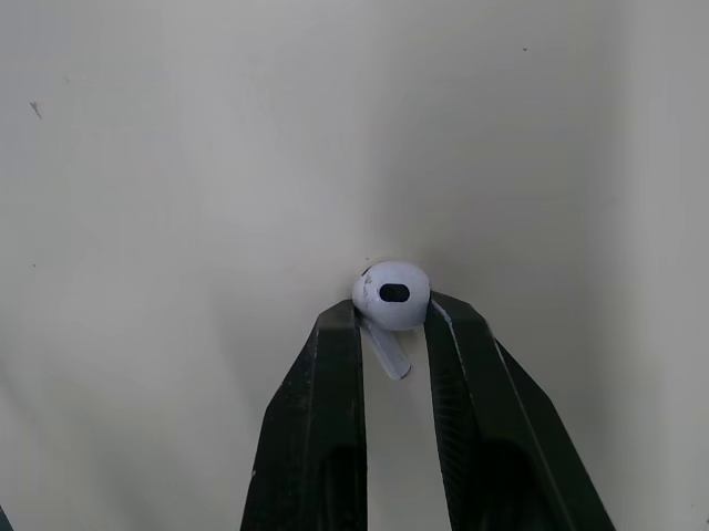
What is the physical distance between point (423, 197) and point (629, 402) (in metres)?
0.081

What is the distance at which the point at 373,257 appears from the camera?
105 millimetres

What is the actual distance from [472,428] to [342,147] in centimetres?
6.5

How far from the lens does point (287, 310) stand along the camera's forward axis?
0.111 m

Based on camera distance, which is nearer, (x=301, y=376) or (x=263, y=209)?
(x=301, y=376)

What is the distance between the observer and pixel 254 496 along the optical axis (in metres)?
0.056

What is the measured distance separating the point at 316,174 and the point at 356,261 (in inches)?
0.90

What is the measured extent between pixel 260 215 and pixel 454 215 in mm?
46

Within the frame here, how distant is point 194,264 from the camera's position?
0.360 ft

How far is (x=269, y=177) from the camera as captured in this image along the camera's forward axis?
10.1 centimetres

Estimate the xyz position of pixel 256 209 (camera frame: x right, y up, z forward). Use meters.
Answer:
(-0.024, 0.014, 0.104)

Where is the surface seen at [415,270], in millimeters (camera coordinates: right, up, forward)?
(13, 0, 94)

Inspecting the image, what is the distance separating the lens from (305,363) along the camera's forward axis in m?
0.074

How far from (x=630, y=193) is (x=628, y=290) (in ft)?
0.080

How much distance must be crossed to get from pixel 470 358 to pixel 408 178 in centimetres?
4.6

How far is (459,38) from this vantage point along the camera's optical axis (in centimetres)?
8.8

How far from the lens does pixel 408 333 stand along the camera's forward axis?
0.337 ft

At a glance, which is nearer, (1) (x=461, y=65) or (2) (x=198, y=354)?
(1) (x=461, y=65)

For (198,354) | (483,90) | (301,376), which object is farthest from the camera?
(198,354)

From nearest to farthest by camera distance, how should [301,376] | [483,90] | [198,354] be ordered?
[301,376], [483,90], [198,354]

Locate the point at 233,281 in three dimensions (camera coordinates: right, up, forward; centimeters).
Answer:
(-3.2, -0.3, 11.0)

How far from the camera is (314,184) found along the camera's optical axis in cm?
10.0

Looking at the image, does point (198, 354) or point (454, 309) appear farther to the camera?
point (198, 354)
